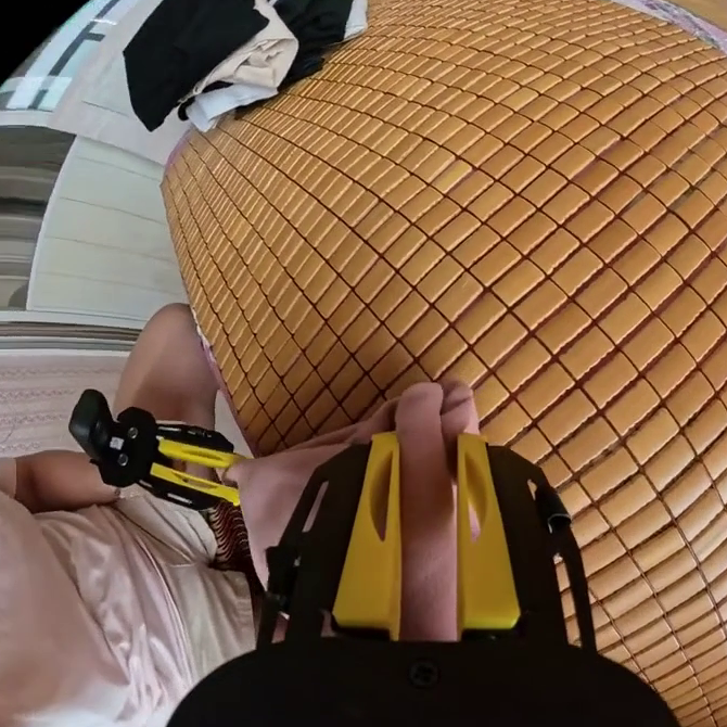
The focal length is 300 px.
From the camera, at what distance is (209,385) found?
50.9 cm

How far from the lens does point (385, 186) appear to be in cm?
27.2

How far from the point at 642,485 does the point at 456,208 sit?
24.4 cm

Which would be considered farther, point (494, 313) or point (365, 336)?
point (365, 336)

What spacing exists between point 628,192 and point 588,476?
216 mm

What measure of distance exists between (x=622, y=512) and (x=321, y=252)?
0.331 metres

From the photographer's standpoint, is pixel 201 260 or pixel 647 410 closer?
pixel 647 410

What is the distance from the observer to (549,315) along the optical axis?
179 mm

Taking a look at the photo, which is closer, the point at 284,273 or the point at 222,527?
the point at 284,273

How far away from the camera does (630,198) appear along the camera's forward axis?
0.514 feet

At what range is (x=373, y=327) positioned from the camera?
0.833ft

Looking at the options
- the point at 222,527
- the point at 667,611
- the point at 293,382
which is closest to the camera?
the point at 667,611

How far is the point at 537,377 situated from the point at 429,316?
0.091 meters

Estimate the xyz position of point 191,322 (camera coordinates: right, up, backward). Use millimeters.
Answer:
(-300, 81, -503)

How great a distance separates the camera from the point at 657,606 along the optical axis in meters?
0.096

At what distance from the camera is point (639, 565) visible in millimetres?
112

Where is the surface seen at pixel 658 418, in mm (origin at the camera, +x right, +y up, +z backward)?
(181, -23, -128)

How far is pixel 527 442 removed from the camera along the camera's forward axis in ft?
0.563

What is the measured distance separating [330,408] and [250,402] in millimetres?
118

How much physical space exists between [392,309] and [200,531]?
44.2 cm

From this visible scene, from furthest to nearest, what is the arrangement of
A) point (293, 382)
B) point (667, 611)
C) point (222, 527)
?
point (222, 527) > point (293, 382) > point (667, 611)

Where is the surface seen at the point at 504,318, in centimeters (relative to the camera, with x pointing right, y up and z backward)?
(9.4, 3.4, -19.5)

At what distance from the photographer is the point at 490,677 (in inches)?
1.13
